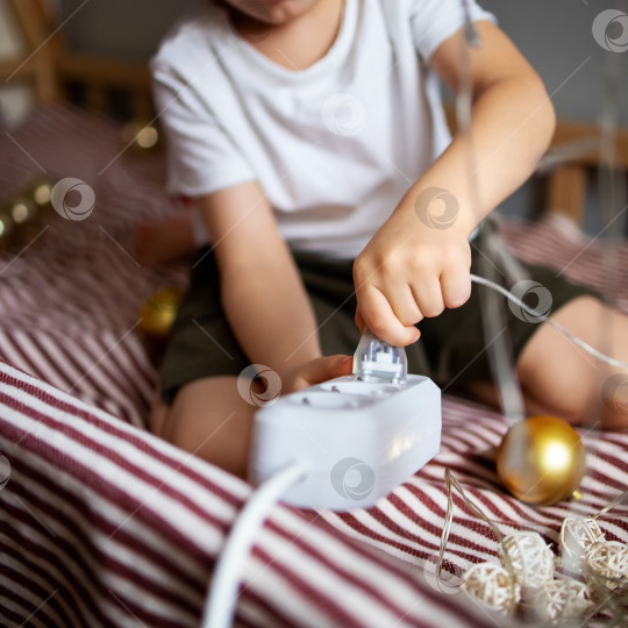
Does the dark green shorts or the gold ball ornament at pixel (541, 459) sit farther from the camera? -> The dark green shorts.
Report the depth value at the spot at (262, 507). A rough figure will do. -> Around 59cm.
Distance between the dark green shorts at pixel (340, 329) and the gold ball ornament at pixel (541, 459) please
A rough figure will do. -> Around 24cm.
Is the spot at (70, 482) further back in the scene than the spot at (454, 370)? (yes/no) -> No.
